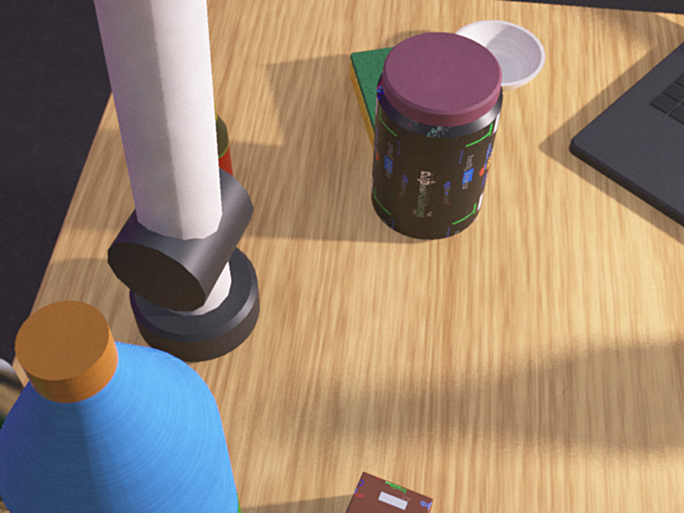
Looking through the camera, the jar @ (434, 133) is about 0.614 m away.
Measured in 3D, the distance from the surface at (496, 280) to the jar @ (434, 133) is 0.138 m.
The distance from the camera to the surface at (172, 136) is 0.484 m.
The surface at (95, 510) lies at a distance from the surface at (172, 136) of about 0.219 m.
The camera's distance to the surface at (229, 421) comes out to 0.622 m.
The z-distance from the camera to the surface at (380, 116) is 0.640 m.
